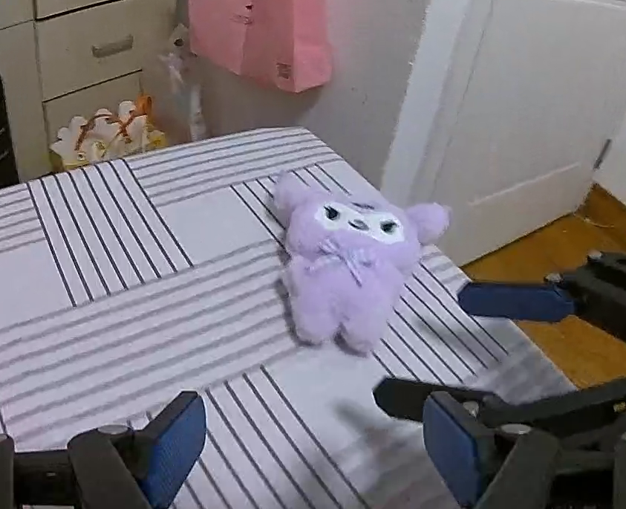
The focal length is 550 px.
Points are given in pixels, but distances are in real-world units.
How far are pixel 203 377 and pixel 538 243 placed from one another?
142.2cm

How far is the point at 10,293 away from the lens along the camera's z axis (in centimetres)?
27.2

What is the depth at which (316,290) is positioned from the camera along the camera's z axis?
0.927 ft

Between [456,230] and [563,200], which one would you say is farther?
[563,200]

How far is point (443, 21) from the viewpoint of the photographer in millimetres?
750

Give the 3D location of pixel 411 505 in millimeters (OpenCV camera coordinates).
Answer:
(44, 111, 225)

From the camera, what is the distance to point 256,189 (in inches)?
14.71

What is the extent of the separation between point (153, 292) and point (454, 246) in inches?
41.17

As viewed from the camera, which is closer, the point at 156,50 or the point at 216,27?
the point at 216,27

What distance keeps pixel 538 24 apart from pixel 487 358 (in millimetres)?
824

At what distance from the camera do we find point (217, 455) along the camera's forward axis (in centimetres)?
23.0

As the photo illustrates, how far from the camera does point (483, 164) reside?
1.099 metres

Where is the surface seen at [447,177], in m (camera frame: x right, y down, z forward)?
(0.257, -0.149, 1.037)

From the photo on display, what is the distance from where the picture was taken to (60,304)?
0.275 meters

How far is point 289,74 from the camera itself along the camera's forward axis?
85.5cm

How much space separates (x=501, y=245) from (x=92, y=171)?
1.262 m

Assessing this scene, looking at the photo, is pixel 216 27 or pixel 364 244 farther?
pixel 216 27

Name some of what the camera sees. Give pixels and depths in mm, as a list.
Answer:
- striped grey-and-white bedcover (82, 292): 283 mm
- white panelled door (548, 37): 937 mm
